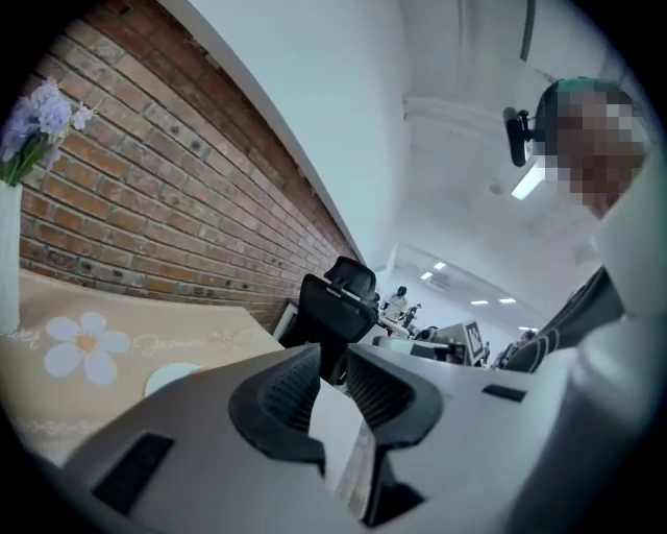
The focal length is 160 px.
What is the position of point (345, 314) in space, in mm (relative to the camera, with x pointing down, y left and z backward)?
(258, -65, -837)

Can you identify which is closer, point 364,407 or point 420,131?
point 364,407

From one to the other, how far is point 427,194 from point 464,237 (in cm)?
103.5

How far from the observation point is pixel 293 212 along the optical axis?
84.4 cm

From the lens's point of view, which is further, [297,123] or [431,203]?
[431,203]

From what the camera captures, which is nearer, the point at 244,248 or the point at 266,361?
the point at 266,361

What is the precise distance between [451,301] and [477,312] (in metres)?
1.081

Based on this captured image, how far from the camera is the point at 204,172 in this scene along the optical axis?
394 mm

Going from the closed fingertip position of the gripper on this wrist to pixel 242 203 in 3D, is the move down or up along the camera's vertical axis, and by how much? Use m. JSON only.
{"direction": "up", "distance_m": 0.316}

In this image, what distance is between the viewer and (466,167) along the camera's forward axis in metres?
1.568

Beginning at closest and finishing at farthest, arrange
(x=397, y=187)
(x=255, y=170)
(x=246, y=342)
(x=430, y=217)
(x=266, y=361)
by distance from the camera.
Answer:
1. (x=266, y=361)
2. (x=246, y=342)
3. (x=255, y=170)
4. (x=397, y=187)
5. (x=430, y=217)

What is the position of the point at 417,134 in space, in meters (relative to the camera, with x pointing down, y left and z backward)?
(-1.728, -1.084, -1.533)

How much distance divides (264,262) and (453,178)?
2.829 metres

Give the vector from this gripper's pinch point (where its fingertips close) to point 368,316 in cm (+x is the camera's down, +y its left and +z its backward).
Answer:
(20.4, -17.4, -68.1)

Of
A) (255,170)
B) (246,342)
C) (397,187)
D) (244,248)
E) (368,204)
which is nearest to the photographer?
(246,342)

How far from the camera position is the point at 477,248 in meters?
2.147

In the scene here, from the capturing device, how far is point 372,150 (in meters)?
0.998

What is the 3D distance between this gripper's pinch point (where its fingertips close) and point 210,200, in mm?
639

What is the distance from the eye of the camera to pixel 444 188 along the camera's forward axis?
2203mm

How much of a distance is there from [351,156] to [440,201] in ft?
8.570

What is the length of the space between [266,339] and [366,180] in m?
1.227

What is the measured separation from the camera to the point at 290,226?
872mm

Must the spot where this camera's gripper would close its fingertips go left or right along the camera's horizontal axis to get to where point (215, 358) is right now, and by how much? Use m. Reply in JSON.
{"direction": "left", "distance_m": 0.292}

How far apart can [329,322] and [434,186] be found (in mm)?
2862

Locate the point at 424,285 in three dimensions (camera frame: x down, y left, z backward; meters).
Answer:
(0.640, -3.236, -5.126)

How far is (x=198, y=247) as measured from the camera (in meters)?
0.486

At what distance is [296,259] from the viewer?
1.053m
